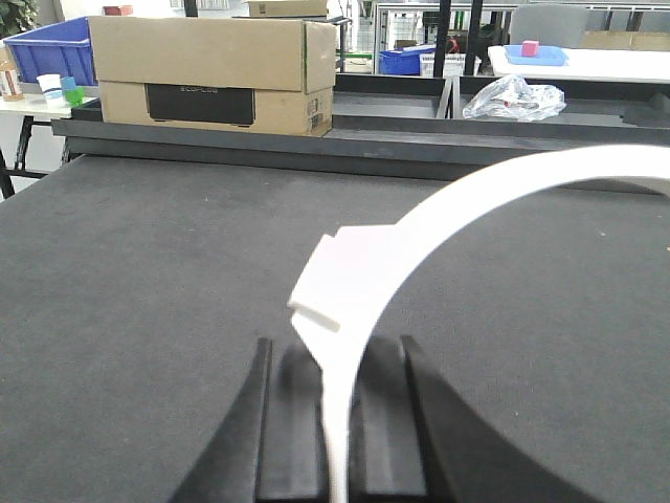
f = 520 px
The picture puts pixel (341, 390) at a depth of 0.09m.
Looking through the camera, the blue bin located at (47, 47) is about 1.87m away.
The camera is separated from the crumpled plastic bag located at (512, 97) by 1.61m.
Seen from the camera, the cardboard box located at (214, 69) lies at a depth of 1.11m.
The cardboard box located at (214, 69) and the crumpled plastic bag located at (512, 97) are 0.95m apart.
